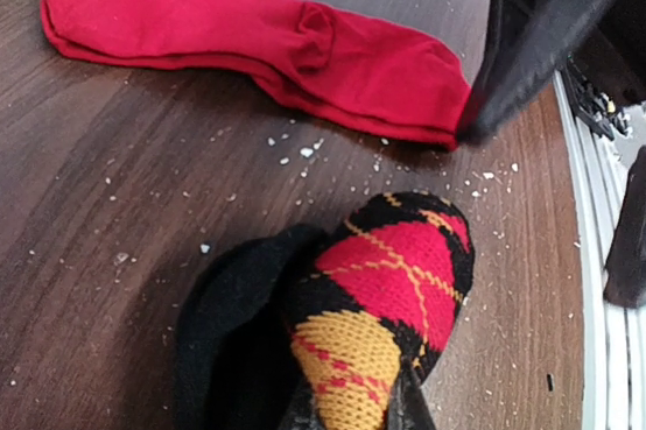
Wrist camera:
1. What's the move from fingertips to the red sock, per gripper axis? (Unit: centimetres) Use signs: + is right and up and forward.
-10.6, 9.6, 9.9
